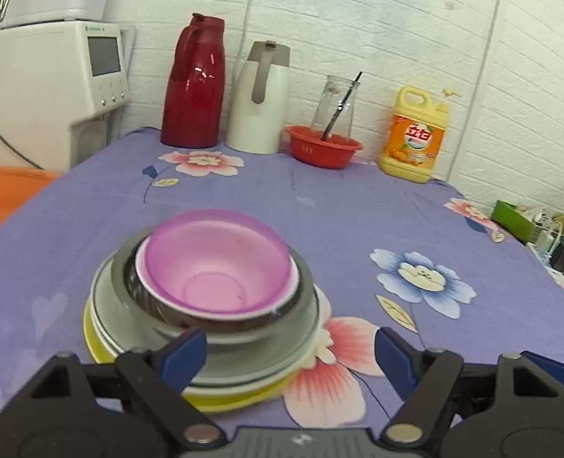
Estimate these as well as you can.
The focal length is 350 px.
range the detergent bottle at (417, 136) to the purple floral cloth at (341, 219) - 17 in
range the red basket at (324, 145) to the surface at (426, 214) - 10 in
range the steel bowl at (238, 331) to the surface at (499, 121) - 42 in
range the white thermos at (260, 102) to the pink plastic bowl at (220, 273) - 21 in
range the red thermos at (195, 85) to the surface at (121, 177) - 12 in
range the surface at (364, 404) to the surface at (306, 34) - 33 in
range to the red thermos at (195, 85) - 27 in
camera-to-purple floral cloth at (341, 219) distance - 20 in
